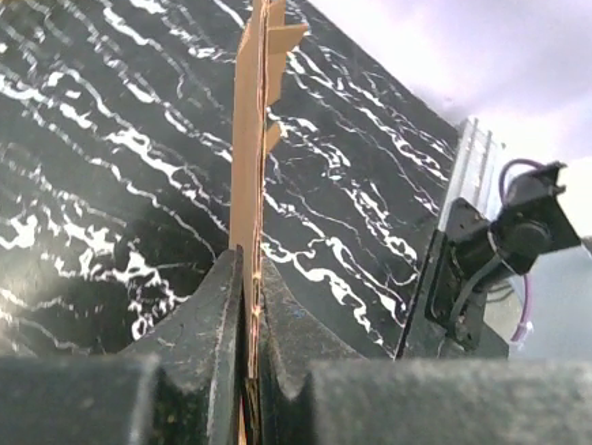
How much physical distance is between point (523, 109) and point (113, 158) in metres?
0.608

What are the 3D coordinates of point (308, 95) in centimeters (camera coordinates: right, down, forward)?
(1.4, -15.0, 62.8)

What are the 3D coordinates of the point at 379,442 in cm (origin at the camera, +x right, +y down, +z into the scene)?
(0.5, 1.3, 3.1)

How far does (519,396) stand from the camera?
34mm

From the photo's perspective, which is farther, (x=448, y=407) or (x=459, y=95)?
(x=459, y=95)

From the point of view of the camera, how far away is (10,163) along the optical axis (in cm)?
38.1

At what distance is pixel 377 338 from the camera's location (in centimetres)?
51.1

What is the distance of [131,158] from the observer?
0.445 metres

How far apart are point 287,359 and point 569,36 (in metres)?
0.769

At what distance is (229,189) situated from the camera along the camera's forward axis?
0.491 m

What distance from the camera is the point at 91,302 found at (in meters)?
0.370

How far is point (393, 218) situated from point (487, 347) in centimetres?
17.1

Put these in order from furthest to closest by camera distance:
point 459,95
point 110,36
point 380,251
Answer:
point 459,95 > point 380,251 > point 110,36

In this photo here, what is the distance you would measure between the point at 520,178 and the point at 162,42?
39.7 cm

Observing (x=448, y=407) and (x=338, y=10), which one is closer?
(x=448, y=407)

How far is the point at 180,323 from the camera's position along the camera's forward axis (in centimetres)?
9.4

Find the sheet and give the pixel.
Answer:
[253, 129]

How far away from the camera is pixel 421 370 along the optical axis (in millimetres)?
34
